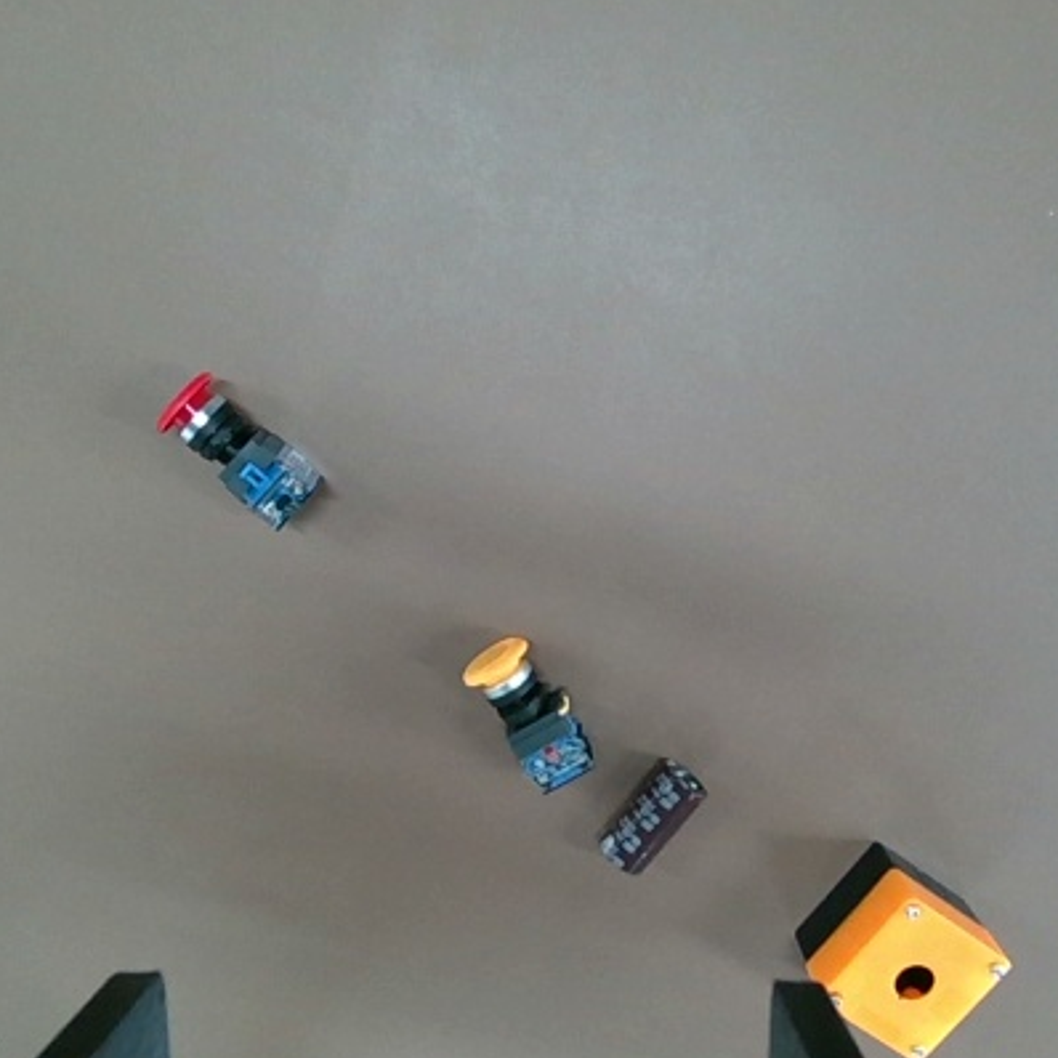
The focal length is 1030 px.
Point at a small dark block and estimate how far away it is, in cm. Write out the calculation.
Position in the image: (655, 814)
Edges: (611, 863), (687, 771)
Apparent size = √((687 - 611)² + (863 - 771)²) = 119 px
Actual size ≈ 6.6 cm
Distance from the camera = focal length × actual size / apparent size = 1030 × 6.6 / 119 = 57.1 cm
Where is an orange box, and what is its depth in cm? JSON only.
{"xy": [905, 950], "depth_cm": 53.5}
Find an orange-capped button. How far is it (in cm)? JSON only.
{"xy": [527, 703], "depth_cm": 54.1}
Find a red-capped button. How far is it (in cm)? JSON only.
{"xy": [232, 458], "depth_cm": 50.6}
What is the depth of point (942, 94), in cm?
48.1
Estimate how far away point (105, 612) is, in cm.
55.9
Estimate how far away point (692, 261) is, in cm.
50.4
